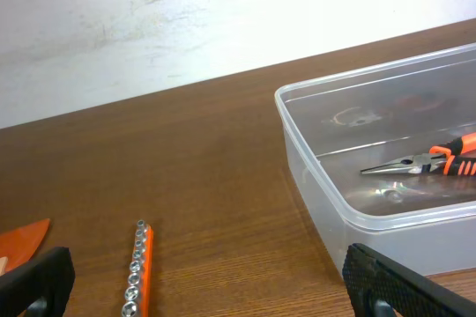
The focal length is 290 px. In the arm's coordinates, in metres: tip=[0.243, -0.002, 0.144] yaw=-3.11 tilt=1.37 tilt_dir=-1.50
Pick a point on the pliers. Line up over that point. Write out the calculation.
Pliers: at (442, 159)
Spot straight below the gripper: below the picture
Offset right in the picture ≈ 0.216 m
Offset up in the picture ≈ 0.177 m
Picture right, in the arm's axes = (cos(yaw), sin(yaw)) = (cos(-3.11), sin(-3.11)) = (-1.000, -0.032)
Picture up, in the arm's axes = (-sin(yaw), cos(yaw)) = (0.032, -1.000)
Move = offset right · picture right + offset up · picture up = 0.216 · (-1.000, -0.032) + 0.177 · (0.032, -1.000) = (-0.210, -0.184) m
New position = tip + move = (0.243, -0.002) + (-0.210, -0.184) = (0.033, -0.186) m
Length of the move = √((-0.210)² + (-0.184)²) = 0.279 m
Lined up before moving (within 0.02 m)? 0.279 ≥ 0.02, so no
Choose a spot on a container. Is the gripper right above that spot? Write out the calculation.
Container: at (367, 115)
Spot straight below the gripper: below the picture
Offset right in the picture ≈ 0.157 m
Offset up in the picture ≈ 0.228 m
Picture right, in the arm's axes = (cos(yaw), sin(yaw)) = (cos(-3.11), sin(-3.11)) = (-1.000, -0.032)
Picture up, in the arm's axes = (-sin(yaw), cos(yaw)) = (0.032, -1.000)
Move = offset right · picture right + offset up · picture up = 0.157 · (-1.000, -0.032) + 0.228 · (0.032, -1.000) = (-0.150, -0.233) m
New position = tip + move = (0.243, -0.002) + (-0.150, -0.233) = (0.093, -0.235) m
Length of the move = √((-0.150)² + (-0.233)²) = 0.277 m
Lined up (within 0.02 m)? 0.277 ≥ 0.02, so no
